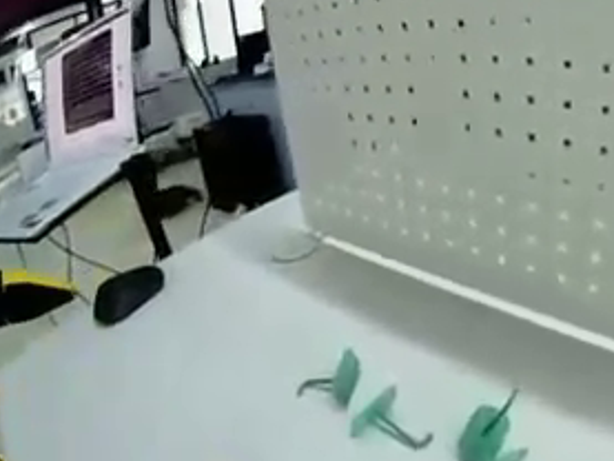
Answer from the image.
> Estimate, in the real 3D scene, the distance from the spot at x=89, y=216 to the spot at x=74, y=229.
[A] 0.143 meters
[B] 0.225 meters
[B] 0.225 meters
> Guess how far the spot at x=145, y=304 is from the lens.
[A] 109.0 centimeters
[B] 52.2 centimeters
[B] 52.2 centimeters
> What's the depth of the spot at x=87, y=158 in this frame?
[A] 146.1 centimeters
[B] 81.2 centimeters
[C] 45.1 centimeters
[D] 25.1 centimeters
[B] 81.2 centimeters
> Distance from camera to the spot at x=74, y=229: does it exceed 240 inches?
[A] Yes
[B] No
[B] No
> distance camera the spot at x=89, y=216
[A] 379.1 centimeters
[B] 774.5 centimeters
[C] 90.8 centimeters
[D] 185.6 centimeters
[A] 379.1 centimeters
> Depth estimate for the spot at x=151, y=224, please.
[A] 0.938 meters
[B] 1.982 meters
[A] 0.938 meters
